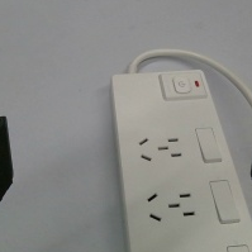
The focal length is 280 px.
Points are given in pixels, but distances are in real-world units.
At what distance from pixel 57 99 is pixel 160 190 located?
0.432ft

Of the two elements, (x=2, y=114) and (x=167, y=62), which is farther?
(x=167, y=62)

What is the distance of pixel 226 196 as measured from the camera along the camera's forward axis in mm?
196

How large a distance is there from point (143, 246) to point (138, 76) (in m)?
0.141

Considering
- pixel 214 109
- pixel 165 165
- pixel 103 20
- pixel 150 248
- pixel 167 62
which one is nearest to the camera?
pixel 150 248

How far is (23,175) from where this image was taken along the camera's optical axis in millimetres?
222

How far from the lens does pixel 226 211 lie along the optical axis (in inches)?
7.47

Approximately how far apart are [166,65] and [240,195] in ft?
0.492

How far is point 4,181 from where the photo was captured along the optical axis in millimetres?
87

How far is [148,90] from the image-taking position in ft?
0.790

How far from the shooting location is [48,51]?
0.956 ft

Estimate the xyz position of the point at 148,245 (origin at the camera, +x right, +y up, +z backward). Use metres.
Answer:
(0.015, -0.078, -0.179)

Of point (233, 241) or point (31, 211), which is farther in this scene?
point (31, 211)

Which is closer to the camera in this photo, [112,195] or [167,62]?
[112,195]

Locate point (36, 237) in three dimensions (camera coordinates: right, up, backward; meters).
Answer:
(-0.067, -0.083, -0.199)

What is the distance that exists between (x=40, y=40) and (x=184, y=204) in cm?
22.7

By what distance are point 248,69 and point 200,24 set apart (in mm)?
78

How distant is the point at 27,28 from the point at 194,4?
0.666 ft

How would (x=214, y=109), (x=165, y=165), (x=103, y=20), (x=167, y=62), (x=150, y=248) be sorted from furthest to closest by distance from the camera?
(x=103, y=20) > (x=167, y=62) > (x=214, y=109) > (x=165, y=165) > (x=150, y=248)

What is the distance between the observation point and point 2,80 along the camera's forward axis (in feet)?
0.883

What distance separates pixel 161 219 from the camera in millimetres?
187

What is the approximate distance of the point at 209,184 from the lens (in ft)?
0.658

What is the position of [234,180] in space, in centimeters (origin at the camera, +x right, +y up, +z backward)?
(7.9, -4.0, -20.3)
